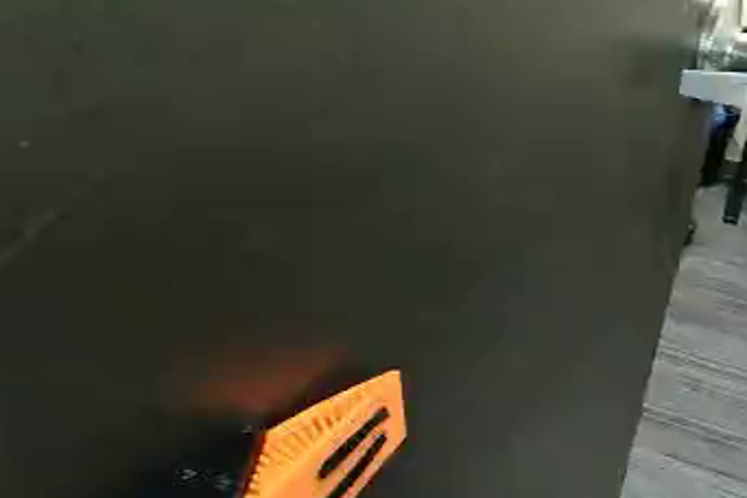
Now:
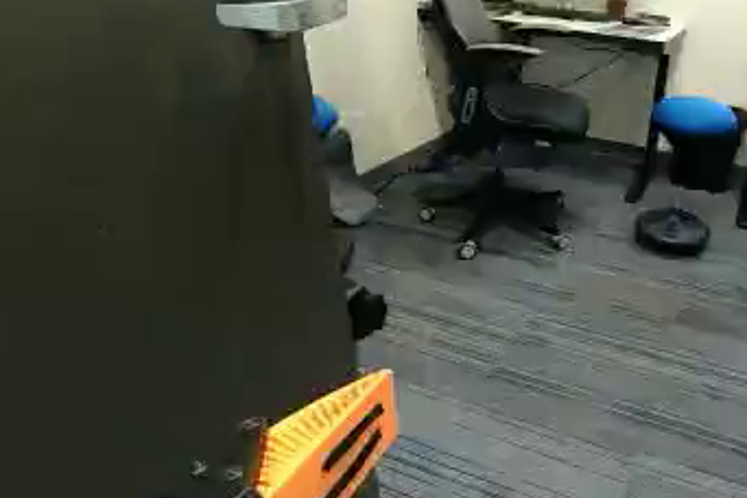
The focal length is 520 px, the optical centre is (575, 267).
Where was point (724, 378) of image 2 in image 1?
[704, 370]
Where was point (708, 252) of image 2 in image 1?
[695, 245]
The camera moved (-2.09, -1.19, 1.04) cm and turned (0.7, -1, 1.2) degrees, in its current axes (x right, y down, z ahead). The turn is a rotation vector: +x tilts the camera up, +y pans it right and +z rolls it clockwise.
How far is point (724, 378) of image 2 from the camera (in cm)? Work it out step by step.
In image 1: (704, 370)
Lens distortion: small
With the camera's turn undone = (704, 370) rotated by (-0.7, 1, -1.2) degrees = (716, 374)
Disparity in x = 716 - 724 = -8 px, too small to triangulate
Depth by eye ≈ 154.9 cm
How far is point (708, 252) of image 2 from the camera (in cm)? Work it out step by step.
In image 1: (695, 245)
Lens distortion: small
With the camera's turn undone = (695, 245) rotated by (-0.7, 1, -1.2) degrees = (704, 249)
Disparity in x = 704 - 708 = -4 px, too small to triangulate
Depth by eye ≈ 220.5 cm
